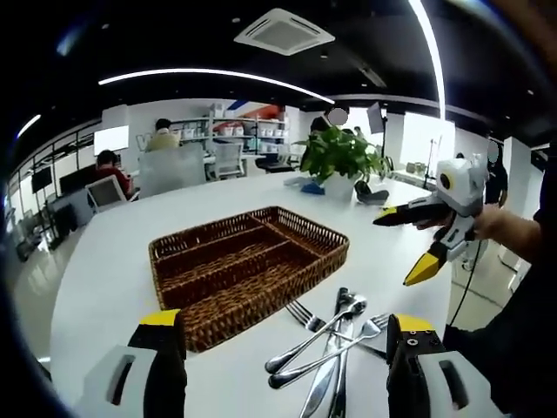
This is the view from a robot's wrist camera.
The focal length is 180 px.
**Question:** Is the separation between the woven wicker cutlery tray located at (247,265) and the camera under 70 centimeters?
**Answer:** yep

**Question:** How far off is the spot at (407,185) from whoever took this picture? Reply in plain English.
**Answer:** 143.1 centimeters from the camera.

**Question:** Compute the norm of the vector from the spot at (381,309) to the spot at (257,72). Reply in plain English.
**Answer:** Somewhere around 447.2 centimeters.

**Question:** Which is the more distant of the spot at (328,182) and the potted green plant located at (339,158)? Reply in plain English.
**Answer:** That would be the spot at (328,182).

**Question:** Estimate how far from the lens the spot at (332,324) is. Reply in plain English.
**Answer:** Its depth is about 23.3 centimeters.

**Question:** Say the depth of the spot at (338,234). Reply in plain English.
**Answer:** 38.1 centimeters from the camera.

